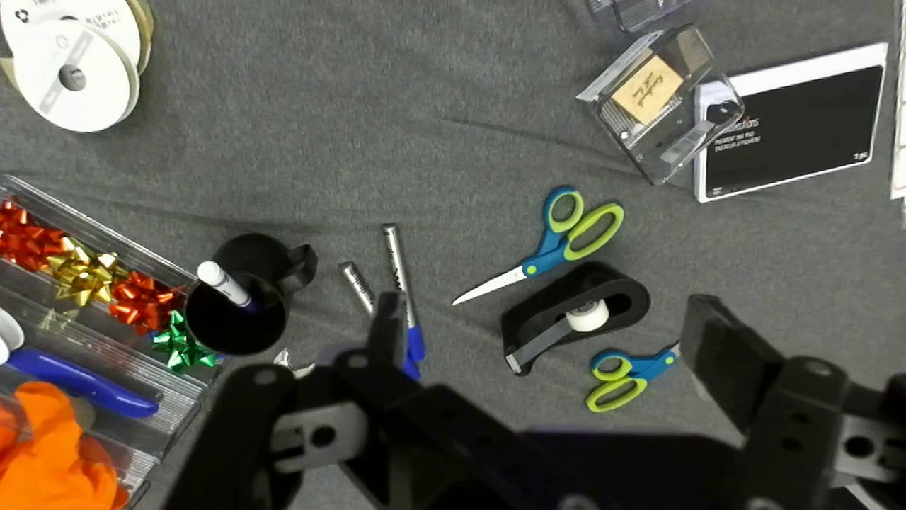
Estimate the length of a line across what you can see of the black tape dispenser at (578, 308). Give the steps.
True size ≈ 15.4 cm
Opposite edges: (503, 344), (635, 281)
Size in pixels = √((635 - 503)² + (344 - 281)²) = 146 px
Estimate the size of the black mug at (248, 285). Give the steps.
True size ≈ 11.7 cm
Opposite edges: (213, 350), (275, 238)
Size in pixels = √((275 - 213)² + (350 - 238)²) = 128 px
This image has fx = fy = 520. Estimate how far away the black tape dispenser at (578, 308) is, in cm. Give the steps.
Distance = focal length × true size / size in pixels = 520 × 15.4 / 146 = 54.8 cm
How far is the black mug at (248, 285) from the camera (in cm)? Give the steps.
Distance = focal length × true size / size in pixels = 520 × 11.7 / 128 = 47.5 cm
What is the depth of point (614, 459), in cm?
8.9
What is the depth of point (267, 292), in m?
0.47
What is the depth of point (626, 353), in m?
0.65
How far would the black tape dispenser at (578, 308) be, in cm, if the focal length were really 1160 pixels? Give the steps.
Distance = focal length × true size / size in pixels = 1160 × 15.4 / 146 = 122.4 cm
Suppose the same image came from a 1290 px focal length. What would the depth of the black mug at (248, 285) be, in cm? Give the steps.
Distance = focal length × true size / size in pixels = 1290 × 11.7 / 128 = 117.9 cm
